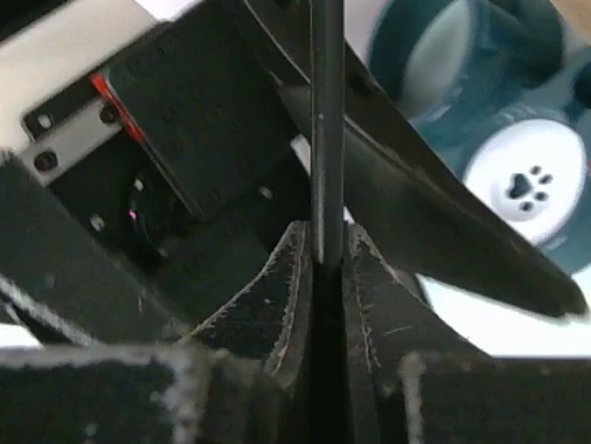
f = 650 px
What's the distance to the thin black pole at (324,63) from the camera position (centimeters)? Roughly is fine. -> 11 cm.
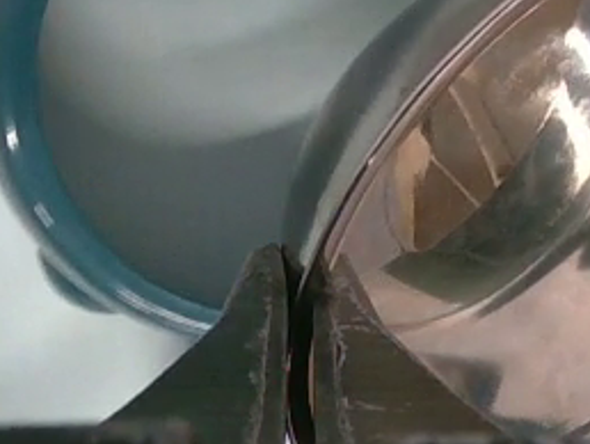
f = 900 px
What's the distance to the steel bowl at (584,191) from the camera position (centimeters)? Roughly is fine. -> 18 cm.
